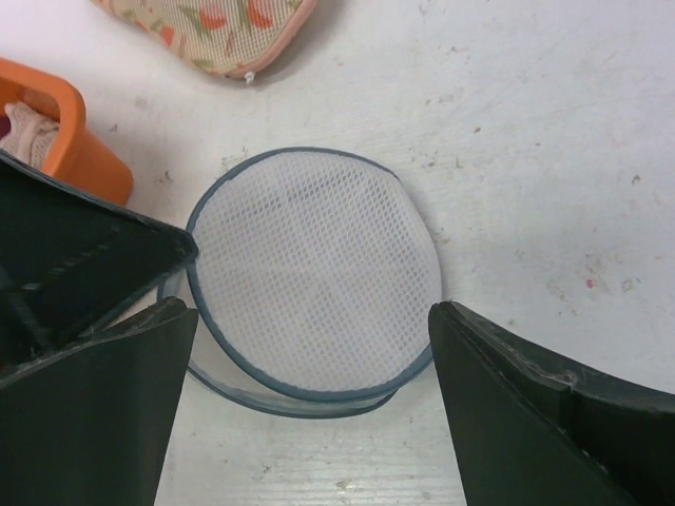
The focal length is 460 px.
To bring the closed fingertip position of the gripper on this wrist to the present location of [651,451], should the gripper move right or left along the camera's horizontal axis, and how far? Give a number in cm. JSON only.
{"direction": "right", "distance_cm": 4.6}

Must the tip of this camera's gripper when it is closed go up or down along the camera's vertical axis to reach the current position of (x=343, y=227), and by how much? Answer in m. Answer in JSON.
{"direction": "up", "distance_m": 0.034}

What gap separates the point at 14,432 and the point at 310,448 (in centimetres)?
27.7

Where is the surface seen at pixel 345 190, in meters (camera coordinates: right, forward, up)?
(0.005, 0.295, 0.040)

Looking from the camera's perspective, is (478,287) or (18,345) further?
(478,287)

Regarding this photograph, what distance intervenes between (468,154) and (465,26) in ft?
0.363

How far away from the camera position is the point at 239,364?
0.787 ft

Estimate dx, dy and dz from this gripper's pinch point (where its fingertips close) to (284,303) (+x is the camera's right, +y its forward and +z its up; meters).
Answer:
(-0.022, 0.114, -0.011)

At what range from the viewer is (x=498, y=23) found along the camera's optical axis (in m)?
0.356

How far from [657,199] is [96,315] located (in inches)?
12.62

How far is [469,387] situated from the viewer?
4.49 inches

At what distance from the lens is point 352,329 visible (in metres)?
0.266

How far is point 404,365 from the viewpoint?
0.262m

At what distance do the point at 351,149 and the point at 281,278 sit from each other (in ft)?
0.475

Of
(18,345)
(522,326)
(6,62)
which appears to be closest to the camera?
(18,345)

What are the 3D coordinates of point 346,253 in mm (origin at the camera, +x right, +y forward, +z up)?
(5, 285, 0)

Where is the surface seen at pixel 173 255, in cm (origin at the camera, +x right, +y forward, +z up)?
(-6.8, 18.6, -0.1)

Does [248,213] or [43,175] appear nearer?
[43,175]

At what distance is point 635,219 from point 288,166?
8.69 inches

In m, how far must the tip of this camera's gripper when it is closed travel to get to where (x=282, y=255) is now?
0.126

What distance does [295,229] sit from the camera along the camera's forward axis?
0.917ft

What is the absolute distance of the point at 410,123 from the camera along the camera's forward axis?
356mm

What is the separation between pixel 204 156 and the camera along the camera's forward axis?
40.7 centimetres

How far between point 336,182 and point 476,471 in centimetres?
21.1

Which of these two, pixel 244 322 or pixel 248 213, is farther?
pixel 248 213

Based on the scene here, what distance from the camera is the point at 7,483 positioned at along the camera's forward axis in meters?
0.061

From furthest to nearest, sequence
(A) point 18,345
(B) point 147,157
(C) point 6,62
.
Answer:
(B) point 147,157 > (C) point 6,62 > (A) point 18,345
